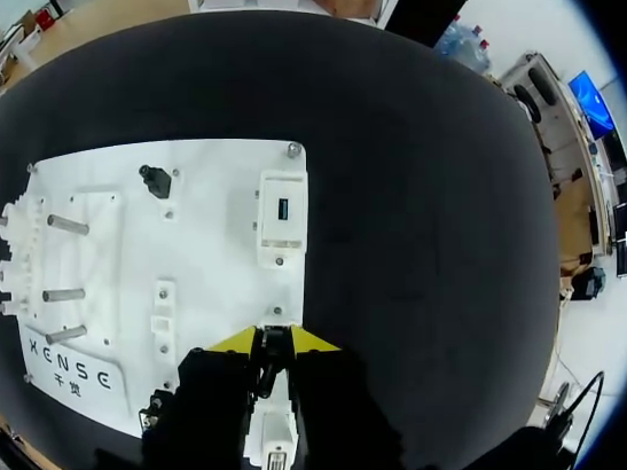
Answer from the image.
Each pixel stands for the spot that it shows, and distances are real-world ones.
Kindly provide the distance between the spot at pixel (452, 362) and the spot at pixel (459, 295).
Roughly 7 centimetres
The spot at pixel (490, 190) is further than the spot at pixel (452, 362) by how much?
Roughly 4 centimetres
How far are the spot at pixel (389, 156) and the spot at pixel (490, 190) from each other?
Roughly 14 centimetres
So how far away from us is the spot at pixel (116, 320) in this picture?
Roughly 12 centimetres
Tell me if the spot at pixel (389, 156) is nearer to the camera than 30 centimetres.
Yes
How far back from the lens is the spot at pixel (213, 208)?
Roughly 15 centimetres
am i right that the spot at pixel (287, 265) is further from camera than the spot at pixel (459, 295)
No
